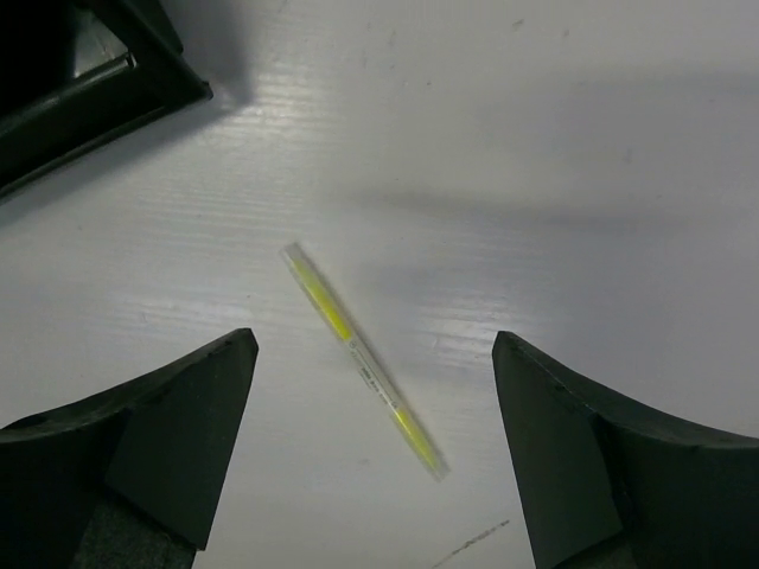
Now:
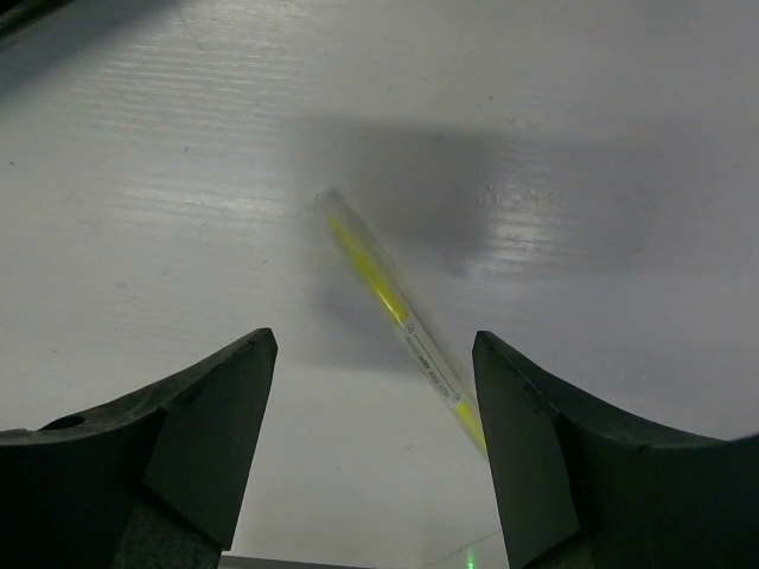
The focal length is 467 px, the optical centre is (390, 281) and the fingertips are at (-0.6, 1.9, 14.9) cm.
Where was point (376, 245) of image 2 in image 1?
[325, 281]
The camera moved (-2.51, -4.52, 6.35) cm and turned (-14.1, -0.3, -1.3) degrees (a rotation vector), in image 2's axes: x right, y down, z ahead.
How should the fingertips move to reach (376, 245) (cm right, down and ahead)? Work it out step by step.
Same point in image 1: (325, 281)
Lens distortion: small
Corrected for the turn = (325, 281) rotated by (14.1, 0.3, 1.3) degrees = (327, 162)
Shift in y = 162 - 245 = -83 px
Pixels from centre = 162 - 281 = -119 px
Depth = (focal length * move down - pixels from centre * move ahead) / shift = (467 * (-4.52) - (-119) * 6.35) / (-83) = (-2110.84 - (-755.65)) / (-83) = -1355.19 / (-83) = 16.3 cm
Right of the camera = (x - centre x) * depth / focal length = (376 - 390) * 16.3 / 467 = -0.5 cm
Down from the camera = (y - centre y) * depth / focal length = (245 - 281) * 16.3 / 467 = -1.3 cm
Offset = (right, down, depth) - fingertips = (-0.5, -1.3, 16.3) - (-0.6, 1.9, 14.9) = (0.1, -3.2, 1.4) cm
Between the fingers? no
